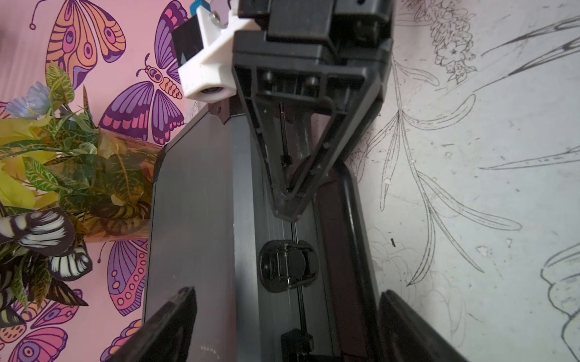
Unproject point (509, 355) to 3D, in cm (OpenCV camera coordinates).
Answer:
(13.1, 9.7, 13.8)

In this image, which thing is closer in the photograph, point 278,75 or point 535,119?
point 278,75

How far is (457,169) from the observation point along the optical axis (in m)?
0.166

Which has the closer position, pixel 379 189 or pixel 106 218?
pixel 379 189

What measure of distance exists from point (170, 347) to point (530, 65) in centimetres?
24.6

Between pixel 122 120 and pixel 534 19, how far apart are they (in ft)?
2.058

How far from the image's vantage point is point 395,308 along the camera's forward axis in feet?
0.283

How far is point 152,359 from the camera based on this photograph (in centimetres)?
7.1

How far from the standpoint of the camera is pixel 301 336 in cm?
15.9

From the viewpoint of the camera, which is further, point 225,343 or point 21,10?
point 21,10

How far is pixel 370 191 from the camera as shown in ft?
0.682

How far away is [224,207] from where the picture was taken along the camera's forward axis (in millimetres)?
184

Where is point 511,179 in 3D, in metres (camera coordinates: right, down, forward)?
(0.143, -0.001, 0.146)

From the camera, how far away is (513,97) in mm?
150

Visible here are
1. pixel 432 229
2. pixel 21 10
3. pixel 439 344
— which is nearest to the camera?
pixel 439 344

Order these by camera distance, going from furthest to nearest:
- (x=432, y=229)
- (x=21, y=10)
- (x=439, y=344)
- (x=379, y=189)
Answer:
(x=21, y=10), (x=379, y=189), (x=432, y=229), (x=439, y=344)

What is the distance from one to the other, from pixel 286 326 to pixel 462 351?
0.382ft

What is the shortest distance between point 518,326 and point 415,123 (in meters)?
0.140

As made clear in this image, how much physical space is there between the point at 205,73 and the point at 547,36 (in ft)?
0.732

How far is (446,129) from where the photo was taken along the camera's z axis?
0.174 metres

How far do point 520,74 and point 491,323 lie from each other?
152mm

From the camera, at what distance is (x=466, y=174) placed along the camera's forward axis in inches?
6.38

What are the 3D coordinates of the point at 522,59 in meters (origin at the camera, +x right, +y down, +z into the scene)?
(0.155, -0.076, 0.150)
